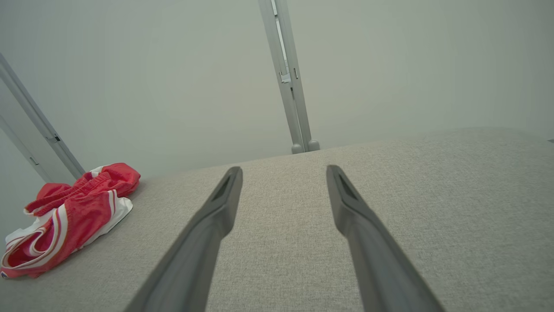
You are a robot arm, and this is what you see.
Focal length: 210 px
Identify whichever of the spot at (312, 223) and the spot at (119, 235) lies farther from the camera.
The spot at (119, 235).
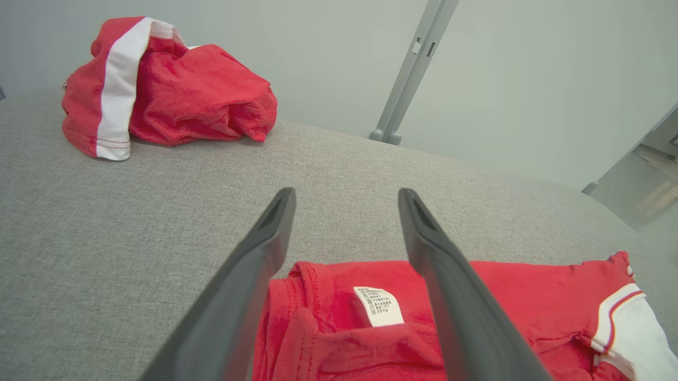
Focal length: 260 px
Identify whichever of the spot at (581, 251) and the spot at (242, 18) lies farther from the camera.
The spot at (242, 18).
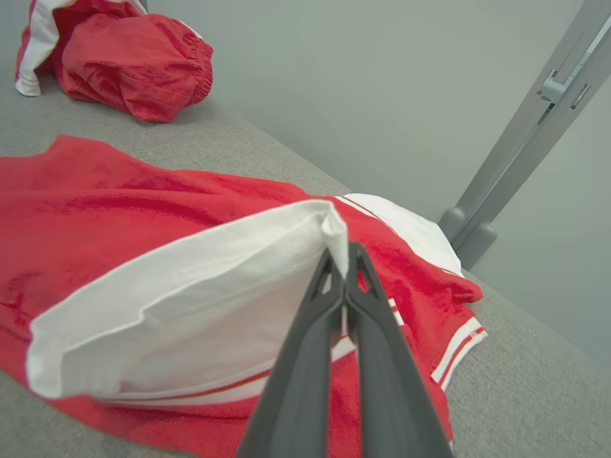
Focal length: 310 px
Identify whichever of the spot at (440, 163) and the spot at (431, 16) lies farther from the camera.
The spot at (440, 163).
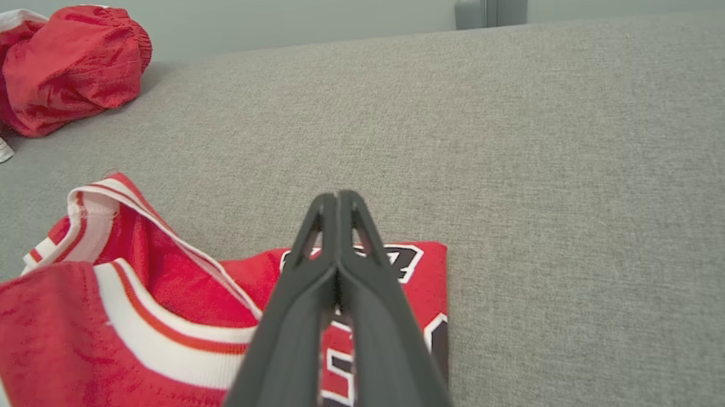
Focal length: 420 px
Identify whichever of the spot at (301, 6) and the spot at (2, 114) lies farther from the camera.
The spot at (301, 6).
